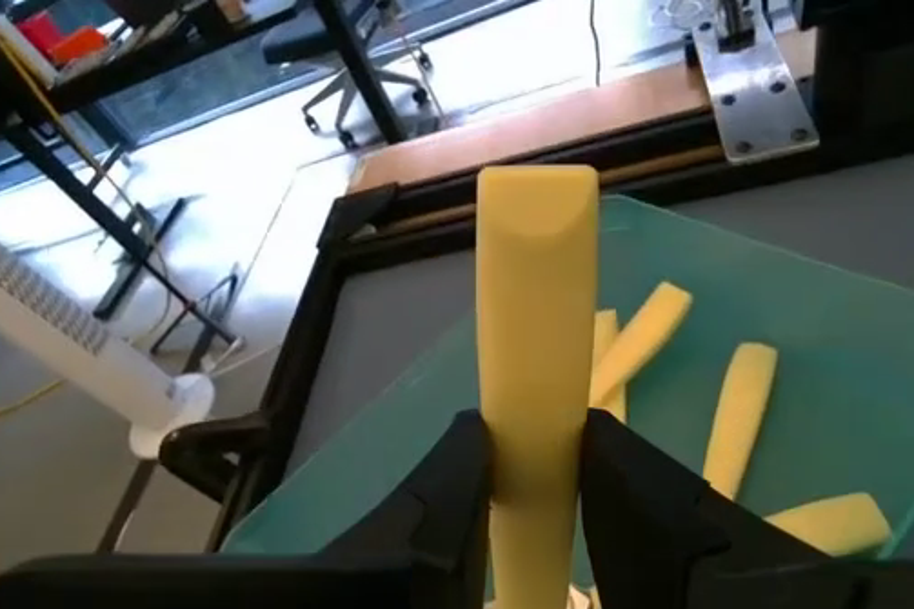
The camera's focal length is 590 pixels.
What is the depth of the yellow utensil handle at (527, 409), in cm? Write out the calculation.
Actual span ≈ 1.7 cm
Endpoints: (480, 409), (586, 409)
Span in the image = 586 - 480 = 106 px
Distance = focal length × actual span / span in the image = 590 × 1.7 / 106 = 9.5 cm
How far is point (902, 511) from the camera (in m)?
0.215
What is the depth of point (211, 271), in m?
2.268
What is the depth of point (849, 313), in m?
0.220
